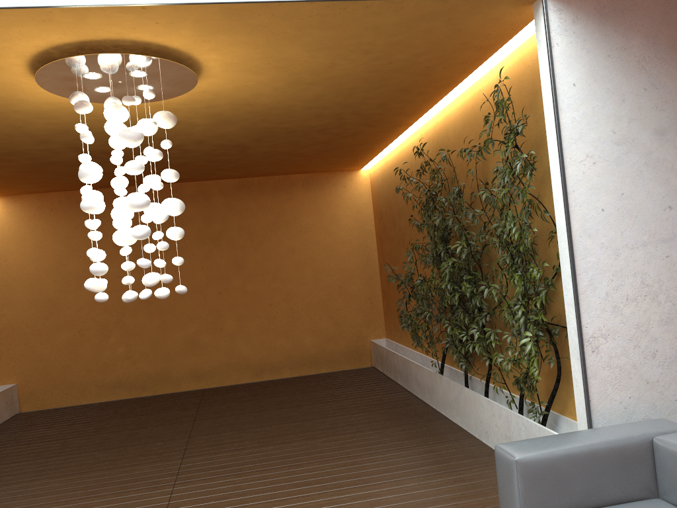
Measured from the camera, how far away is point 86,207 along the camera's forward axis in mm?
3527

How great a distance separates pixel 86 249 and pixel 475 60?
20.2 ft

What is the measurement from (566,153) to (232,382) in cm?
644

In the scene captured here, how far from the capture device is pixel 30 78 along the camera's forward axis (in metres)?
3.83

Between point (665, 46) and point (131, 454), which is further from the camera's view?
point (131, 454)

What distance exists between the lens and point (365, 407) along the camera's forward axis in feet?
21.0

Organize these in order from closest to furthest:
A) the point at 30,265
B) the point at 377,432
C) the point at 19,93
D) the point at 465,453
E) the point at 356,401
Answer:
the point at 19,93, the point at 465,453, the point at 377,432, the point at 356,401, the point at 30,265

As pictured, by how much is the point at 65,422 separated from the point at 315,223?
4.25 meters

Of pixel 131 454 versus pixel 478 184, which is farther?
pixel 131 454

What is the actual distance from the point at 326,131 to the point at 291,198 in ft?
8.77

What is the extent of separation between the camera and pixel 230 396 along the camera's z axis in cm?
768

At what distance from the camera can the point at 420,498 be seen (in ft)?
12.6

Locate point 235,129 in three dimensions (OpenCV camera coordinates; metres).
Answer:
(-1.01, -1.21, 5.74)

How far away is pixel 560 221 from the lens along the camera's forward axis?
3.38m

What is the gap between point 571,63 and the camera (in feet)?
11.0

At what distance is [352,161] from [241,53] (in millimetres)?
4448

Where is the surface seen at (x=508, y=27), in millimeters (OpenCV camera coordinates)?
(1093, -1459, 3778)

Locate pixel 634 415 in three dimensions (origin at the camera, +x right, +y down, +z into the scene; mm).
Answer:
(1681, 918, 3331)

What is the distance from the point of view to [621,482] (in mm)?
2669

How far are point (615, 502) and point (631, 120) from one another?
2.08 metres

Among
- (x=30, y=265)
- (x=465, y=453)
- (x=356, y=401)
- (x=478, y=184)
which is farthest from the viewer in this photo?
(x=30, y=265)

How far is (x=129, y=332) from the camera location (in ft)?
27.4

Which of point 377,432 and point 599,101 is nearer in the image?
point 599,101
